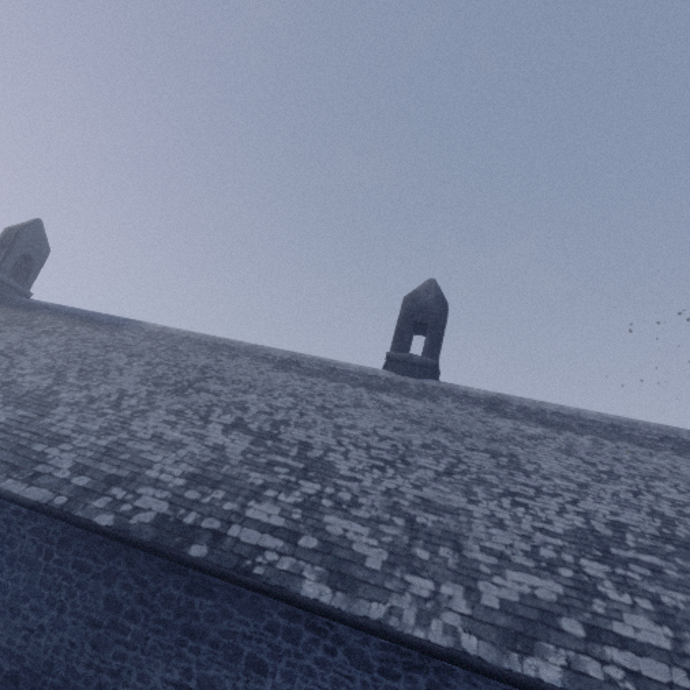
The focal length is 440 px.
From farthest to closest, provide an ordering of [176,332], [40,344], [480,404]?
[176,332] → [40,344] → [480,404]

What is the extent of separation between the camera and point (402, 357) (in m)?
15.2

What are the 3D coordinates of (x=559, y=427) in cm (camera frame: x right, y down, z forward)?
(634, 250, 1289)

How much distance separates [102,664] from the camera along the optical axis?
711cm

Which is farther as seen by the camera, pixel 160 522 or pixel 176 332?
pixel 176 332

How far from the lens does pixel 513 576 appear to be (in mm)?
7572

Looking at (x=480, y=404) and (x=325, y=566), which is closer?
(x=325, y=566)

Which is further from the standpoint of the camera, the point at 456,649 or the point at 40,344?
the point at 40,344

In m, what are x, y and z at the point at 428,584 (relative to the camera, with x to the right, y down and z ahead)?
(1.42, 4.10, 7.28)

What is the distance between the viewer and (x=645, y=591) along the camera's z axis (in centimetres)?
746

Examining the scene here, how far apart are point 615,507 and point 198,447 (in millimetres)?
9546

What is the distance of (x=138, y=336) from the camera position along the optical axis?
16673mm

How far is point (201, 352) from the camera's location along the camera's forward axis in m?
15.8

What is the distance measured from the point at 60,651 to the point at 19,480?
3.43 m

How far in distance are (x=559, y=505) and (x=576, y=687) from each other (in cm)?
411

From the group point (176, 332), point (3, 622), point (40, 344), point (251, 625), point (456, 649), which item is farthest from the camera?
point (176, 332)

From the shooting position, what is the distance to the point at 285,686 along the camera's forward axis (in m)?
6.54

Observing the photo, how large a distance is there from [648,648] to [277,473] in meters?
7.09

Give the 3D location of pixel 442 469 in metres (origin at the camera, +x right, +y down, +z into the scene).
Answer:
(2.35, 3.06, 10.45)

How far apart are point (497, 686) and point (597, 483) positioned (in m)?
5.94

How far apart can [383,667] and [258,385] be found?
28.9 feet

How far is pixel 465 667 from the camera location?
241 inches

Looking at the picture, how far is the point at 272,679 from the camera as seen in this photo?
6610mm
